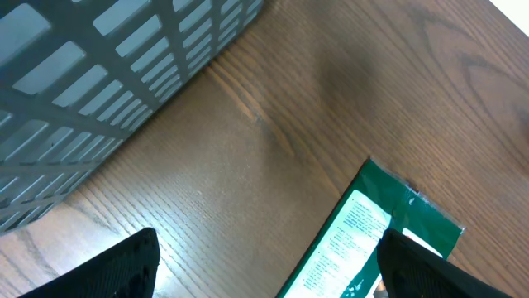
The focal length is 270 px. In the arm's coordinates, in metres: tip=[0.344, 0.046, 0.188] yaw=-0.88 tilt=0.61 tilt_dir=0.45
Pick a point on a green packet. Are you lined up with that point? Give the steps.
Green packet: pixel (378, 205)
Where the gripper would land, going straight down: (235, 204)
Error right in the image ≈ 0.159 m
Error up in the image ≈ -0.001 m
Image right, in the arm's axes = (cos(yaw), sin(yaw)) = (cos(-0.88), sin(-0.88)) = (0.637, -0.771)
Image up, in the arm's axes = (-sin(yaw), cos(yaw)) = (0.771, 0.637)
Move = error right × image right + error up × image up = 0.159 × (0.637, -0.771) + (-0.001) × (0.771, 0.637) = (0.101, -0.123) m
Goal = tip + move = (0.344, 0.046) + (0.101, -0.123) = (0.445, -0.077) m
Distance to move = √(0.101² + (-0.123)²) = 0.159 m
Lined up (within 0.02 m)? 0.159 ≥ 0.02, so no
